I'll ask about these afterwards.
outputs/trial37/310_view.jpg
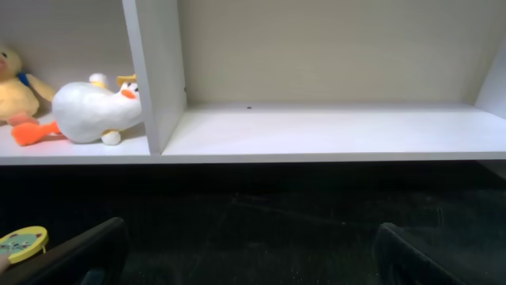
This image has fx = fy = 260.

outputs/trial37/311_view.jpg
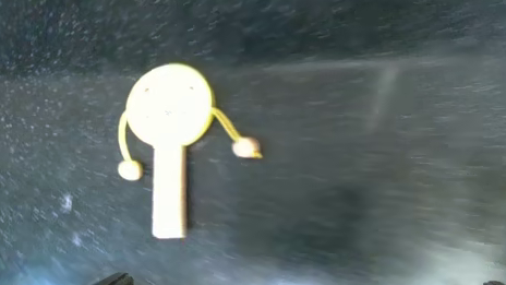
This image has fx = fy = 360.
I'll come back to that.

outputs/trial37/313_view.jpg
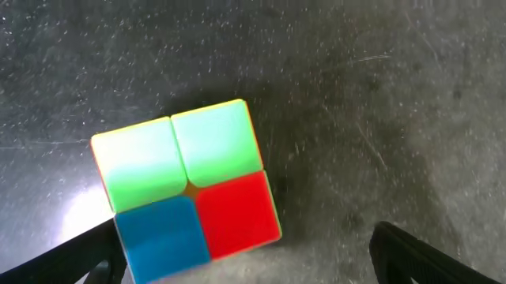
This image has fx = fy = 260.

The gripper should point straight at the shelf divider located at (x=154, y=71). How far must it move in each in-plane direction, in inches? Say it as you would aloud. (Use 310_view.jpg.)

Left by five inches and up by zero inches

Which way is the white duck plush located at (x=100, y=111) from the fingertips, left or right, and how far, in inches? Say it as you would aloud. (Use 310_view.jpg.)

Left by seven inches

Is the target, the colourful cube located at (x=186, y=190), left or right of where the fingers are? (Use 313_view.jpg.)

Left

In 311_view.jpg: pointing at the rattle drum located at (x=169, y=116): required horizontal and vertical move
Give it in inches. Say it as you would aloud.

Left by three inches and up by zero inches

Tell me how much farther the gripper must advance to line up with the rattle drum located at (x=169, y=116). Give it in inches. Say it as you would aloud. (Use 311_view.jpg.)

Five inches

